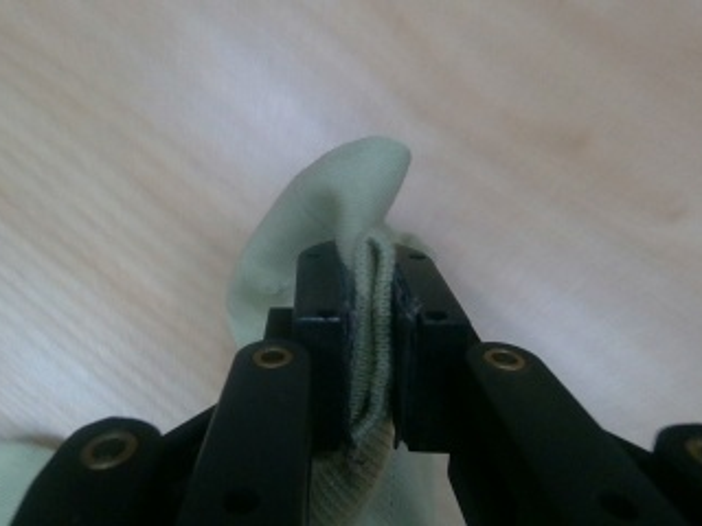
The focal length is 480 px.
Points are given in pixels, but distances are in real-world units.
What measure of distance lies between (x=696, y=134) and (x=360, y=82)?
0.430 feet

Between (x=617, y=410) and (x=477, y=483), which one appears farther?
(x=617, y=410)

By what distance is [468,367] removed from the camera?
2.88 inches

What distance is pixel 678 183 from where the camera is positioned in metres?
0.188

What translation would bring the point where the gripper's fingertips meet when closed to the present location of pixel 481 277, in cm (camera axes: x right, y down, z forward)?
(4.5, -0.4, 5.6)

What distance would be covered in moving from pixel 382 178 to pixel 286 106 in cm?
8.3

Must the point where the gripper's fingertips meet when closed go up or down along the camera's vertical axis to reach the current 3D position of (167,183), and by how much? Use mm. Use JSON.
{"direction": "up", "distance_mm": 37}

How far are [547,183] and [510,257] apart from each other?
0.033m

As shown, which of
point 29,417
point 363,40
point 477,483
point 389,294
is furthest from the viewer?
point 363,40

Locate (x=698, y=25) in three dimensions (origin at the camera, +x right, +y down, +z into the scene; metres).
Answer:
(0.141, -0.097, 0.207)

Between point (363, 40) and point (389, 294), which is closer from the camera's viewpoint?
point (389, 294)

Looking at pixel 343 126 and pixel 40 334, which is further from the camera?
pixel 343 126

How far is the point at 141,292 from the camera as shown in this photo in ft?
0.498

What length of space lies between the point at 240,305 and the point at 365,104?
8.9cm

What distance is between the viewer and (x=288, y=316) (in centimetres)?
8.8

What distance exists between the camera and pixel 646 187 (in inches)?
7.30

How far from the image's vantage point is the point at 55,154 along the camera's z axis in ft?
0.520

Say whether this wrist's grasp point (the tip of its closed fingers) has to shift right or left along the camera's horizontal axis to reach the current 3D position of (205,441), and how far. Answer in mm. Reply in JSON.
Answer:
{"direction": "left", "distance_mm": 17}

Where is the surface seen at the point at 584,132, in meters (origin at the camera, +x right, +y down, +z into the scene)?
(0.088, -0.050, 0.188)

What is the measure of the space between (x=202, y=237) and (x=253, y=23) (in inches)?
3.46

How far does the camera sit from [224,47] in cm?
17.7

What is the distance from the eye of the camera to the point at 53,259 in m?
0.150

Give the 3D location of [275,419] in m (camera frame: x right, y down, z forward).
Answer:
(-0.010, 0.020, 0.059)

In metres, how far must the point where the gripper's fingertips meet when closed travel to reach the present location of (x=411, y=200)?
0.070

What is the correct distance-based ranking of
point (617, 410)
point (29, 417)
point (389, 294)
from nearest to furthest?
point (389, 294)
point (29, 417)
point (617, 410)

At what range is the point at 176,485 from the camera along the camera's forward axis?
59 millimetres

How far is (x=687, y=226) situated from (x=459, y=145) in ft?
0.289
